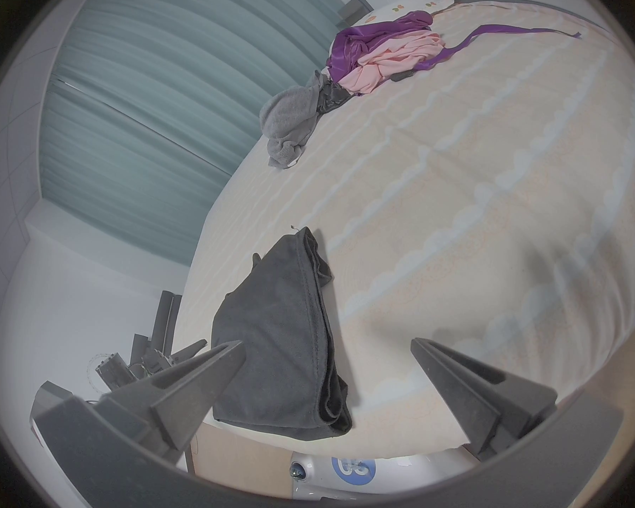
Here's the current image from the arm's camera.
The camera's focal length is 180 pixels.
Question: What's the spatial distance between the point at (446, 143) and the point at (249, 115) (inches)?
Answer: 63.0 in

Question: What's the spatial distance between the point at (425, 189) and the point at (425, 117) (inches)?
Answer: 4.5 in

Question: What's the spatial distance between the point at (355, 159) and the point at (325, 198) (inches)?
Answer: 2.8 in

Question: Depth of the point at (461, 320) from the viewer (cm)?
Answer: 9.4 cm

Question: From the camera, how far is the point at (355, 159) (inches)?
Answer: 9.3 in

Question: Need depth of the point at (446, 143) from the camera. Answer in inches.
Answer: 5.6 in

